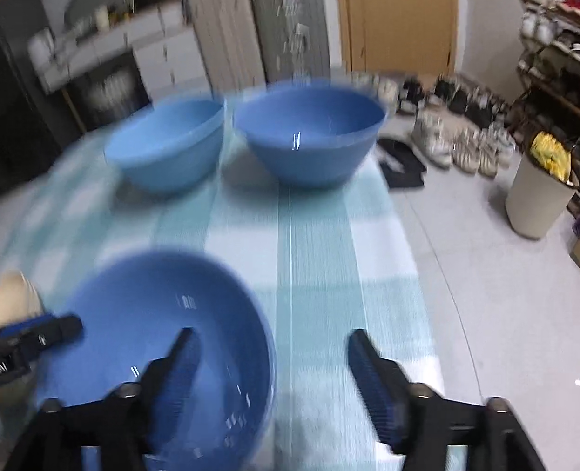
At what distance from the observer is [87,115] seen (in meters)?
1.45

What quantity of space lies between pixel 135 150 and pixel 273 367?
36.9 cm

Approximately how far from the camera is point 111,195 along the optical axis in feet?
1.25

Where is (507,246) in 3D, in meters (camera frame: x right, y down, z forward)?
(0.742, 0.015, 0.767)

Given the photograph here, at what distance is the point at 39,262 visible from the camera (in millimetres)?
311

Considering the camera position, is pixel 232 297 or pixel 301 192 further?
pixel 301 192

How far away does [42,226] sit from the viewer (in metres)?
0.37

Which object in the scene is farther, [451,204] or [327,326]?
[451,204]

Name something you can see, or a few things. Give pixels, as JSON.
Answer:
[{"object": "wooden door", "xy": [394, 6]}]

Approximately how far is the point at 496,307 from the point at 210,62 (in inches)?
63.04

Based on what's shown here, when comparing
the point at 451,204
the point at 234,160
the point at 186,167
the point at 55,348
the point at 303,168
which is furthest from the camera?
the point at 451,204

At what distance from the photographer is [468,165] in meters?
0.97

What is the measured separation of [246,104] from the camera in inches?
12.60

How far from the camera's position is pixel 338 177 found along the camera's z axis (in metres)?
0.30

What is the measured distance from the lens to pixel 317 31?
1.17m

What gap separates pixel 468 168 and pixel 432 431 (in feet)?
3.94

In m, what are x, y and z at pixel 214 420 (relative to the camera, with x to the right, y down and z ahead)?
(-0.054, 0.133, 0.170)

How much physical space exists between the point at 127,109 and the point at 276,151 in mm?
1626
